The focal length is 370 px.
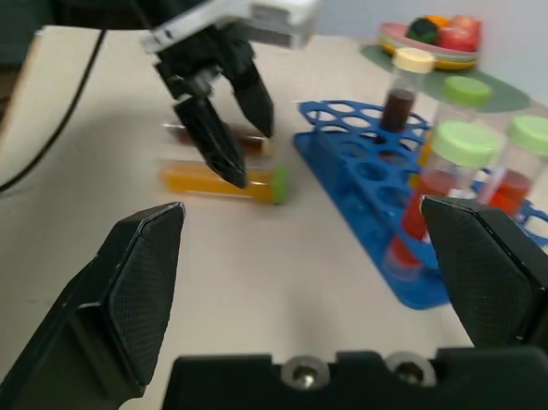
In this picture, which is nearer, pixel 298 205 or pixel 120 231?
pixel 120 231

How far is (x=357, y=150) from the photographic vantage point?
12.86 inches

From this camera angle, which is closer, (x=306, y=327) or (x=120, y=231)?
(x=120, y=231)

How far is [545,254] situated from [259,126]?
281 mm

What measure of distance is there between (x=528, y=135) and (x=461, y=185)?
0.175 feet

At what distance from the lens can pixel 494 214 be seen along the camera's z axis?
0.261ft

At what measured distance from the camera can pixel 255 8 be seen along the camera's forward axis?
20.7cm

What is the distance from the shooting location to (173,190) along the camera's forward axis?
0.30 meters

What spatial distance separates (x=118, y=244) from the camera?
0.07 meters

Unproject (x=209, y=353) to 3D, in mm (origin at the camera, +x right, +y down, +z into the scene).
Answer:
(-35, 81, 201)

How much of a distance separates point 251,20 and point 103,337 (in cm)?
20.2

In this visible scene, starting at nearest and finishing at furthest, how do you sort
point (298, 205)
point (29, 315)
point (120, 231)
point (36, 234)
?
point (120, 231), point (29, 315), point (36, 234), point (298, 205)

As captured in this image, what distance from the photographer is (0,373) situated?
0.18m

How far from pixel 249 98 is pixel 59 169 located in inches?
6.76

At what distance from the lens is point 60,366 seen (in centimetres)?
5.7

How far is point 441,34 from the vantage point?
66.7 centimetres

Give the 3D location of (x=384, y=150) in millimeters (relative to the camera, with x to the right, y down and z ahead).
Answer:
(98, -48, 326)

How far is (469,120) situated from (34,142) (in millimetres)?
375

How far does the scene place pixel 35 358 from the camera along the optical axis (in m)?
0.05

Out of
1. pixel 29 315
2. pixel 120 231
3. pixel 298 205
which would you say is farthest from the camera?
pixel 298 205

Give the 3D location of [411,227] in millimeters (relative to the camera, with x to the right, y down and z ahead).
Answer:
(89, 14, 237)

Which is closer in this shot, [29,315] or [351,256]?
[29,315]
